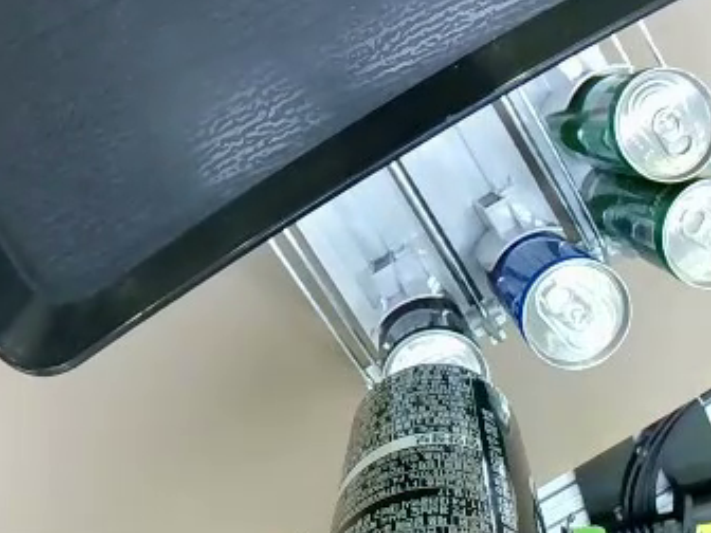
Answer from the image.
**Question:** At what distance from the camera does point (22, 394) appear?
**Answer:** Roughly 496 millimetres.

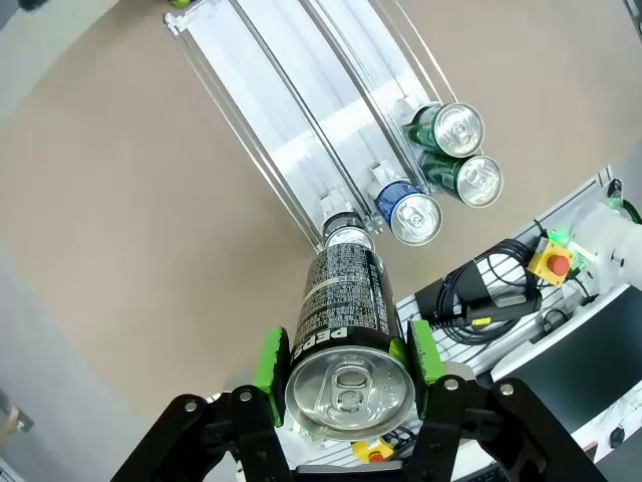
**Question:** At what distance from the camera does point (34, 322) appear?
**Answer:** Roughly 1528 millimetres.

